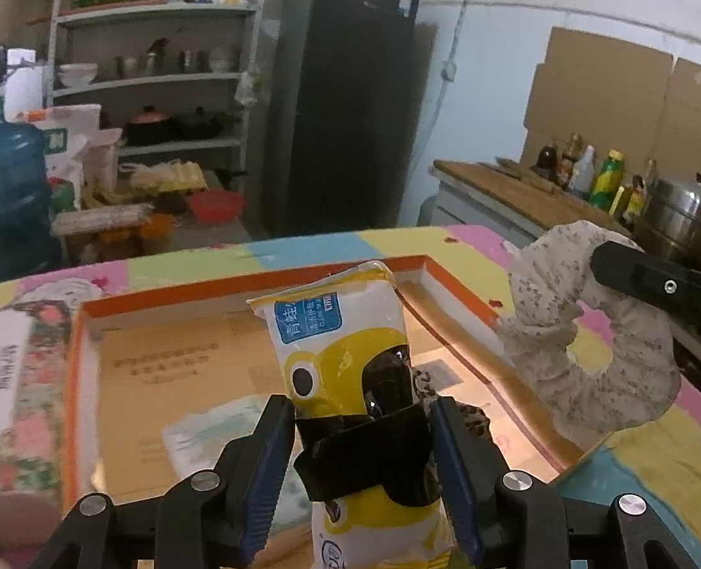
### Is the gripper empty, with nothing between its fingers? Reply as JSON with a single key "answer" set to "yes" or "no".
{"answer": "no"}

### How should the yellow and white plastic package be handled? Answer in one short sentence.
Grip it gently so the soft wrapper doesn't burst or crush what's inside.

### What's the front-to-back distance from the spot at pixel (x=549, y=209) to the fridge at (x=341, y=105), relative to the camera?
0.79m

### The fridge at (x=341, y=105) and the small pale packet at (x=211, y=432): distance?
1.86m

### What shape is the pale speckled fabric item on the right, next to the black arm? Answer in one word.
Ring

### How much distance separates the camera from the orange-rimmed cardboard box at (x=84, y=353)?
0.21m

### What distance is the small pale packet at (x=211, y=432) from the camera at?
0.17m

